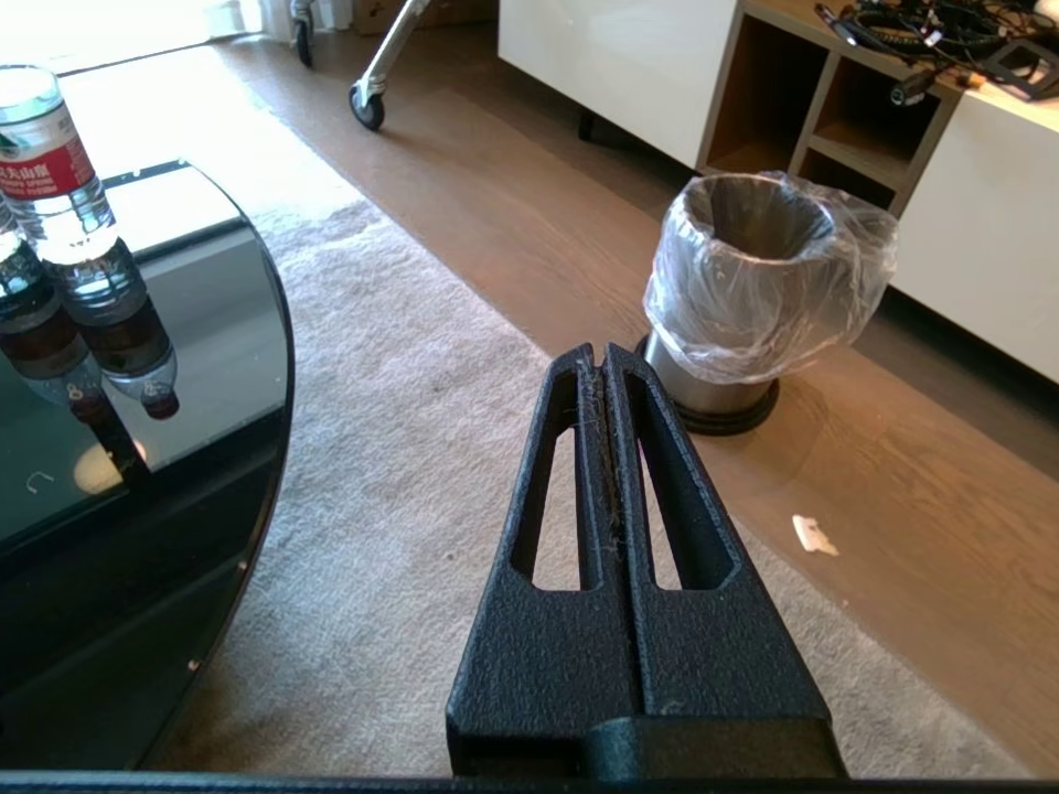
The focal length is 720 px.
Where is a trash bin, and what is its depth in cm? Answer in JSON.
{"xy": [761, 276], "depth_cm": 84.2}
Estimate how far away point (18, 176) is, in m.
0.464
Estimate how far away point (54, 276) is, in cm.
51.6
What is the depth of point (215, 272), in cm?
53.8
